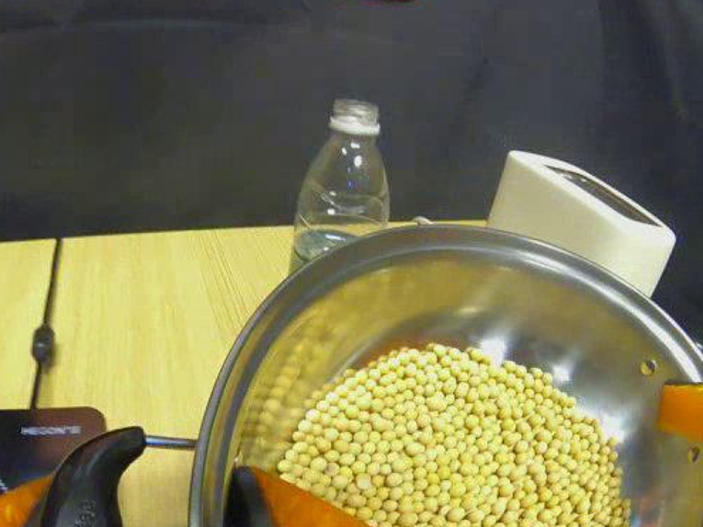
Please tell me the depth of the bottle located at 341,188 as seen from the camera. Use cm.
That's 29cm.
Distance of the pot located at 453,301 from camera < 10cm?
no
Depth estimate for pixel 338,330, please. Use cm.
Roughly 21cm.
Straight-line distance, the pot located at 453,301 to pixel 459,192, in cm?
Roughly 47cm.
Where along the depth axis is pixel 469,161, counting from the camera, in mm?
About 653mm from the camera.
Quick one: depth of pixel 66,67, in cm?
It's 40cm away.
